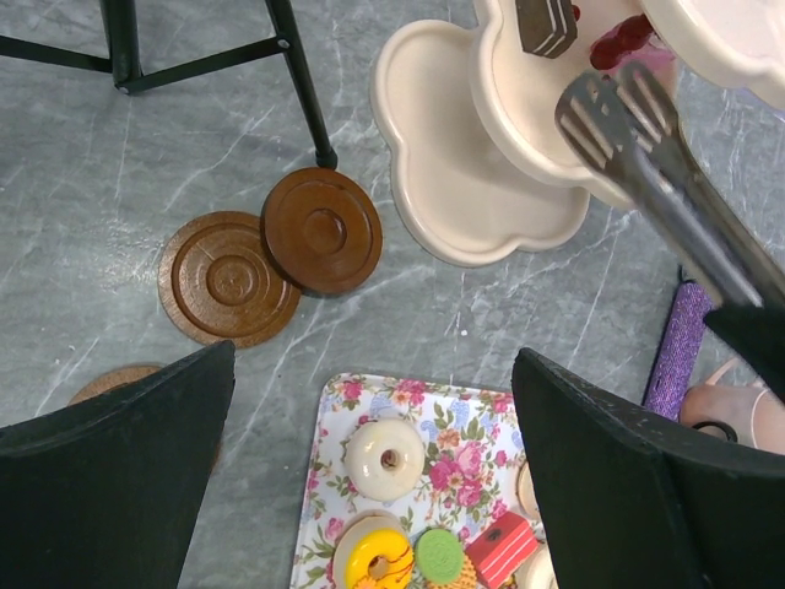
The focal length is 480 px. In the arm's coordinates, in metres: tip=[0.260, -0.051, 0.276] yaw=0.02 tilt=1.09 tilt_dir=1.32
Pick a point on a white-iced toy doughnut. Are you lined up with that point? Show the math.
White-iced toy doughnut: at (385, 450)
Going straight down, the gripper lands at: (235, 359)
Error right in the image ≈ 0.120 m
Error up in the image ≈ -0.073 m
Image right, in the arm's axes = (cos(yaw), sin(yaw)) = (cos(0.02), sin(0.02)) = (1.000, 0.020)
Image up, in the arm's axes = (-sin(yaw), cos(yaw)) = (-0.020, 1.000)
Move = error right * image right + error up * image up = 0.120 * (1.000, 0.020) + (-0.073) * (-0.020, 1.000) = (0.121, -0.071) m
New position = tip + move = (0.260, -0.051) + (0.121, -0.071) = (0.381, -0.122) m
Length of the move = sqrt(0.121^2 + (-0.071)^2) = 0.140 m
Lined up (within 0.02 m)? 0.140 >= 0.02, so no
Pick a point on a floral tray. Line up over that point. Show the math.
Floral tray: at (467, 426)
Going straight down, the gripper lands at: (235, 359)
Error right in the image ≈ 0.222 m
Error up in the image ≈ -0.061 m
Image right, in the arm's axes = (cos(yaw), sin(yaw)) = (cos(0.02), sin(0.02)) = (1.000, 0.020)
Image up, in the arm's axes = (-sin(yaw), cos(yaw)) = (-0.020, 1.000)
Move = error right * image right + error up * image up = 0.222 * (1.000, 0.020) + (-0.061) * (-0.020, 1.000) = (0.223, -0.057) m
New position = tip + move = (0.260, -0.051) + (0.223, -0.057) = (0.483, -0.108) m
Length of the move = sqrt(0.223^2 + (-0.057)^2) = 0.230 m
Already lined up (within 0.02 m)? 0.230 >= 0.02, so no
